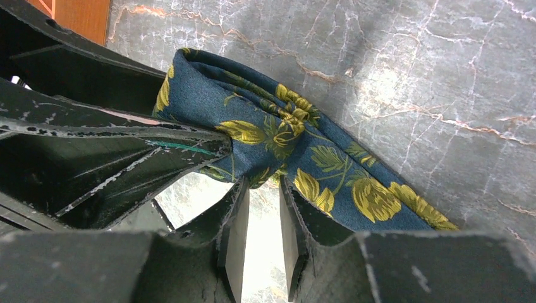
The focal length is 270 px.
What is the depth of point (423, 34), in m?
0.118
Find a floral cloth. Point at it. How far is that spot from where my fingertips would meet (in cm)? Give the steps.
Where the fingertips would meet: pixel (263, 183), depth ≈ 15.0 cm
Floral cloth: pixel (218, 96), depth ≈ 12.7 cm
Ahead = object depth - fingertip depth = 12.7 - 15.0 = -2.3 cm
Right of the fingertips ≈ -2.1 cm
Down from the fingertips ≈ -4.3 cm
Distance = √(ahead² + right² + down²) = √((-2.3)² + (-2.1)² + (-4.3)²) = 5.3 cm
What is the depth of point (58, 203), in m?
0.110
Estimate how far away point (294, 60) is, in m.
0.160
